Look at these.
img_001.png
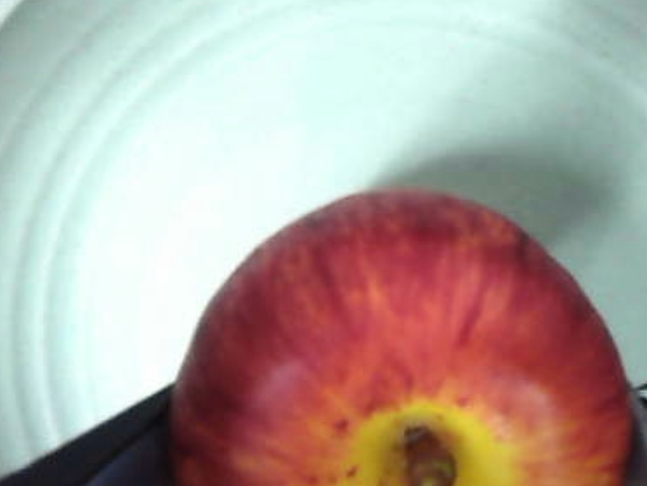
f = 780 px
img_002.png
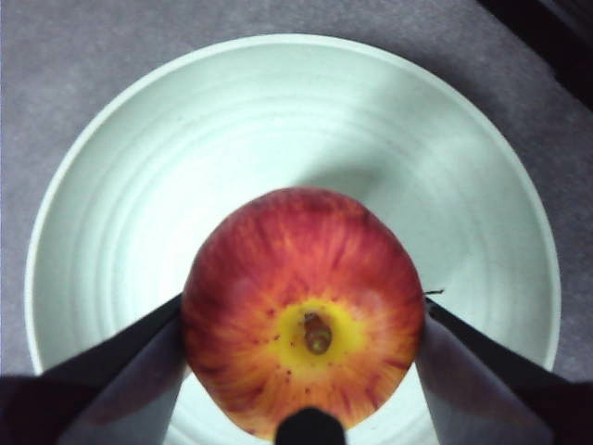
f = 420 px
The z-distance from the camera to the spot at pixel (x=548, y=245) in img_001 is 16.1cm.
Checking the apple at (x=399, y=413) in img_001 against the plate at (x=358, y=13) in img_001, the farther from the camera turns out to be the plate.
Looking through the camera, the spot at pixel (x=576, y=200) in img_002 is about 17.5cm away.
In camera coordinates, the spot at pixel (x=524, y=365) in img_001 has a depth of 9.9cm.
